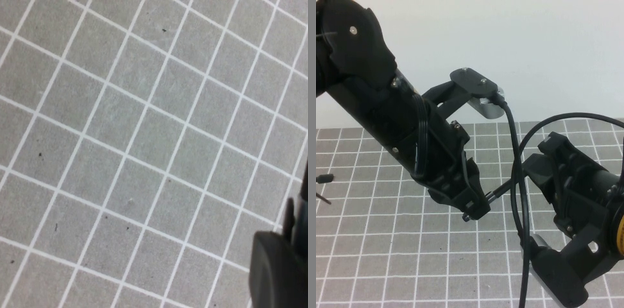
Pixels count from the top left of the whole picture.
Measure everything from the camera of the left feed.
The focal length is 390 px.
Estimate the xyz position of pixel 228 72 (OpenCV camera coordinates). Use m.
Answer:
(0.067, -0.073, 0.353)

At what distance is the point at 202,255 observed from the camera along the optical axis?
326 mm

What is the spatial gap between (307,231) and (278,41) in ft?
1.035

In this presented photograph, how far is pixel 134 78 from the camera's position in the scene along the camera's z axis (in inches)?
12.79

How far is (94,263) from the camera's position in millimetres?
297

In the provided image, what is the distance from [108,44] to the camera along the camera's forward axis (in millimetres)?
321

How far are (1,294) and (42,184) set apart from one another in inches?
3.23

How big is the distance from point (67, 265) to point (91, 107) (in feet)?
0.405

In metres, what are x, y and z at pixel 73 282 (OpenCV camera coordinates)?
(-0.060, 0.097, 0.291)

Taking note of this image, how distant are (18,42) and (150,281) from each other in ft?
0.699

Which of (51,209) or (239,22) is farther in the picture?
(239,22)

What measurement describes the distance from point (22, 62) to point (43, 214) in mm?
117

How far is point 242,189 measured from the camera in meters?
0.344

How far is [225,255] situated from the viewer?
0.332 metres

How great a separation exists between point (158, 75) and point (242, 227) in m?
0.151

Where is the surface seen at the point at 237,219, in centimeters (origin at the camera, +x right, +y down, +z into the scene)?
(7.3, 5.7, 34.0)

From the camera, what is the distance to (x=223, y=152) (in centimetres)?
34.3

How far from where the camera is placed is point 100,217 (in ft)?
0.993

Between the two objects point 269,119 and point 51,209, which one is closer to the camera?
point 51,209

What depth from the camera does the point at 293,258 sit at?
0.090 m
